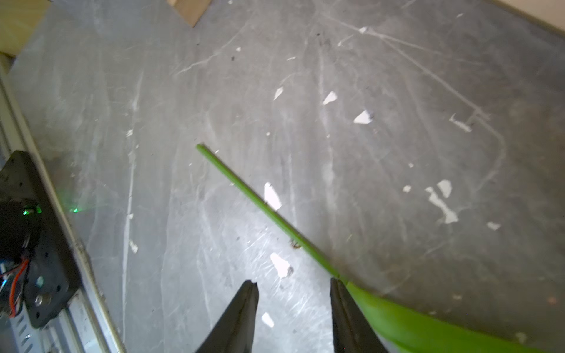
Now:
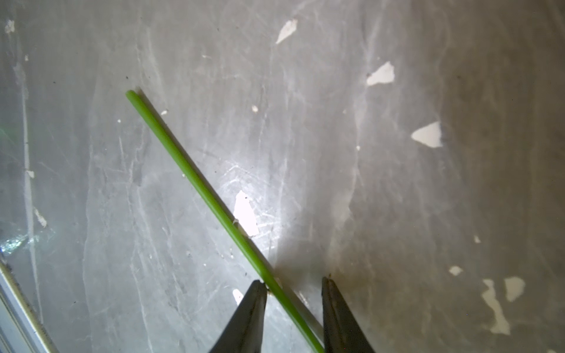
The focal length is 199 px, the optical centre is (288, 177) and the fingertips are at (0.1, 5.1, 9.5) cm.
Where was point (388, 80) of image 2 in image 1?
[334, 99]
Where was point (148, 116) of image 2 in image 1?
[208, 155]
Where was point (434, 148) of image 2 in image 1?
[368, 123]
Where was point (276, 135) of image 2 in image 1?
[282, 144]
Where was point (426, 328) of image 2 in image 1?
[405, 236]
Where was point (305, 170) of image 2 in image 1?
[302, 157]
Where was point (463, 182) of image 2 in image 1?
[389, 135]
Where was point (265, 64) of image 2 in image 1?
[270, 110]
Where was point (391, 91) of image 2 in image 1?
[337, 103]
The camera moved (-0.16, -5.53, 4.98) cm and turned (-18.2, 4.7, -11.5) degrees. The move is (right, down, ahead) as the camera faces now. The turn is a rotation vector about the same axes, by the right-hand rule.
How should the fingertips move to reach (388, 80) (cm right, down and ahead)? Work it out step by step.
In image 1: (334, 99)
Lens distortion: small, but non-square pixels can throw off triangulation
Depth by eye ≈ 7.6 cm
Right of the camera ≈ 3.8 cm
Down from the camera ≈ -3.5 cm
From the fingertips = (right, down, depth) - fingertips = (3.8, -3.5, 7.6) - (0.1, 5.1, 9.5) = (3.7, -8.6, -1.9) cm
Between the fingers? no
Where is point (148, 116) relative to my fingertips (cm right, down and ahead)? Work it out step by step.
In image 1: (208, 155)
Lens distortion: small
Corrected for the turn = (208, 155) rotated by (18.2, -4.7, 11.5) degrees = (192, 64)
Parallax in y = 64 - 116 = -52 px
Pixels from centre = 64 - 177 = -113 px
Depth = (focal length * move down - pixels from centre * move ahead) / parallax = (199 * (-5.53) - (-113) * 4.98) / (-52) = (-1100.47 - (-562.74)) / (-52) = -537.73 / (-52) = 10.3 cm
Right of the camera ≈ -7.3 cm
Down from the camera ≈ -3.0 cm
From the fingertips = (right, down, depth) - fingertips = (-7.3, -3.0, 10.3) - (0.1, 5.1, 9.5) = (-7.4, -8.1, 0.8) cm
Between the fingers? no
